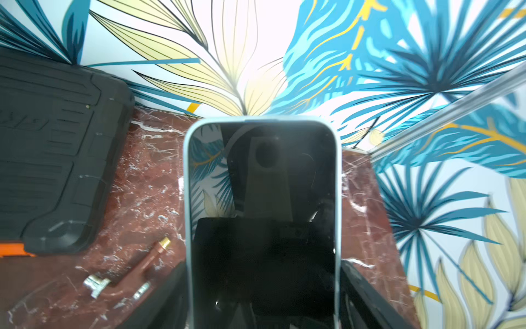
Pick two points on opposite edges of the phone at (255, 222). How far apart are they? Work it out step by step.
Actual size ≈ 7.8 cm
Edge pixels: (185, 222), (340, 222)
Size in the image = 340 - 185 = 155 px
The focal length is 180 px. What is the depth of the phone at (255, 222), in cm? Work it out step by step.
Distance from the camera = focal length · actual size / size in the image = 180 · 7.8 / 155 = 9.1 cm
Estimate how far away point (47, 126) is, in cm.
26.6
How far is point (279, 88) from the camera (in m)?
0.426
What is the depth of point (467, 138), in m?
0.508
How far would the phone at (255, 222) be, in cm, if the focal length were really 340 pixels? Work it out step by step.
Distance from the camera = focal length · actual size / size in the image = 340 · 7.8 / 155 = 17.1 cm
